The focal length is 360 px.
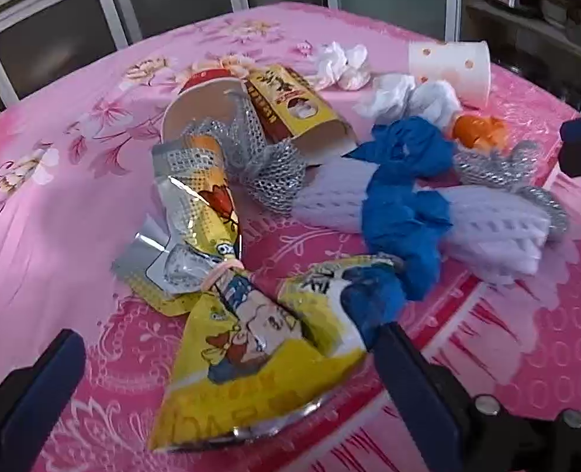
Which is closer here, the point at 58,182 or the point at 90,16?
the point at 58,182

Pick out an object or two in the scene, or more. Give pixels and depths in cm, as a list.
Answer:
- glossy yellow snack wrapper (258,359): 11.2 cm
- pink floral tablecloth (6,242): 22.1 cm

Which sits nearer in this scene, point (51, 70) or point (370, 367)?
point (370, 367)

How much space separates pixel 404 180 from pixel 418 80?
7.42 inches

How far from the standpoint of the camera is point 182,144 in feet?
0.615

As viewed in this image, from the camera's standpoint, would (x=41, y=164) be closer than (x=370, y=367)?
No

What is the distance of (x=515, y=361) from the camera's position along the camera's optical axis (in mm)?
153

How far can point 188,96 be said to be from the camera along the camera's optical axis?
243mm

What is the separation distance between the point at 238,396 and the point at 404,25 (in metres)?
1.441

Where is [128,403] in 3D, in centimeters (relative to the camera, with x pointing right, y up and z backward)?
(-7.5, -8.3, -14.8)

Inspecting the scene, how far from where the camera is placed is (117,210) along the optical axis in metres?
0.243

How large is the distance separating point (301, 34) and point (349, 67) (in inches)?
8.20

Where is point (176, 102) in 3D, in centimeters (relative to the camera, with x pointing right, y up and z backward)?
(-8.2, 10.0, -24.5)

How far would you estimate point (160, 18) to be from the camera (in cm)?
97.9

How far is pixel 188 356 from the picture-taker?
126mm

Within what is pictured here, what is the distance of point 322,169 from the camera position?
0.709 feet

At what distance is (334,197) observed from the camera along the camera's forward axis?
204mm

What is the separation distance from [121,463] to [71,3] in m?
1.149
